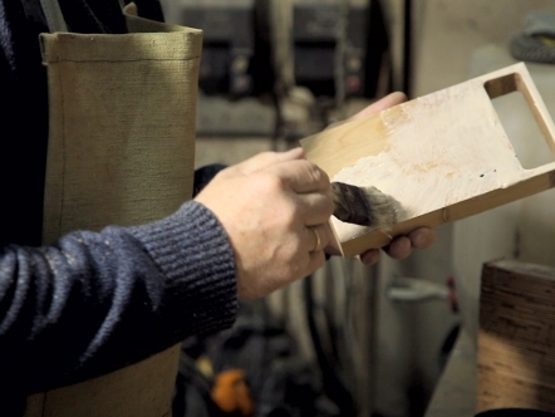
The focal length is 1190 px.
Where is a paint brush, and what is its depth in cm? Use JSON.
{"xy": [363, 205], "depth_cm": 98.5}
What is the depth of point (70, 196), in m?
0.930
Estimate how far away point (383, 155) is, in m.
1.066
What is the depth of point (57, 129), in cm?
90.6
